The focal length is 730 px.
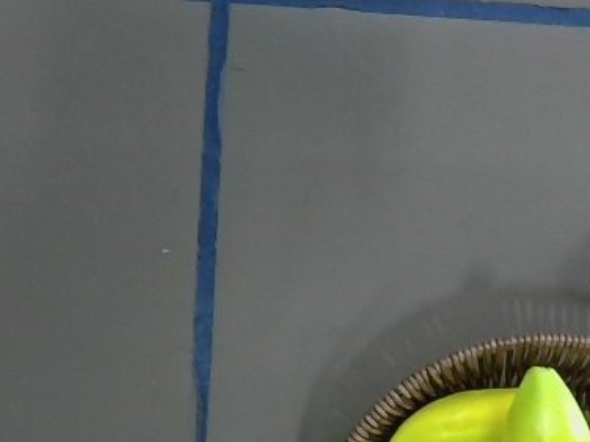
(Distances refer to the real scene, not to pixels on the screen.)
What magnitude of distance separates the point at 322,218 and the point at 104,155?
11.5 centimetres

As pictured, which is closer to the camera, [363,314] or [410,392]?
[410,392]

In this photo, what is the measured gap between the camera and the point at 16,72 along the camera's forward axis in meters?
0.38

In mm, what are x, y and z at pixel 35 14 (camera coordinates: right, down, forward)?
(-129, -102, 380)

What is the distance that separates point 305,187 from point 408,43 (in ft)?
0.30

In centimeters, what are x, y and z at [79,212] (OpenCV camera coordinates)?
(-11.0, -0.4, 38.1)

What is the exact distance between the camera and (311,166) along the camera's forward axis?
1.241ft

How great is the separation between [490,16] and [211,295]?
0.670ft

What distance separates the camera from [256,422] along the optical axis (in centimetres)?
38.0

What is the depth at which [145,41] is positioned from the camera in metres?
0.38

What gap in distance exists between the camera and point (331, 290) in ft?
1.24

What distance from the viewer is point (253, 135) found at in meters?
0.38

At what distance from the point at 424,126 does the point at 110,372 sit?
208 mm

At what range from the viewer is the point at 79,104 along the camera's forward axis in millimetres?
380

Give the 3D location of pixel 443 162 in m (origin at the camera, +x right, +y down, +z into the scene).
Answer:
(0.077, -0.031, 0.377)

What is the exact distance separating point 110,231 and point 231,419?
11.6 centimetres

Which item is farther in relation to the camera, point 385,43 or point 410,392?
point 385,43

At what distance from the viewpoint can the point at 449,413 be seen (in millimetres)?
331

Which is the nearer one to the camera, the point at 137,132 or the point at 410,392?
the point at 410,392

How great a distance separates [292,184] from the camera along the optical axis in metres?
0.38

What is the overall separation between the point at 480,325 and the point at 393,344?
48 millimetres
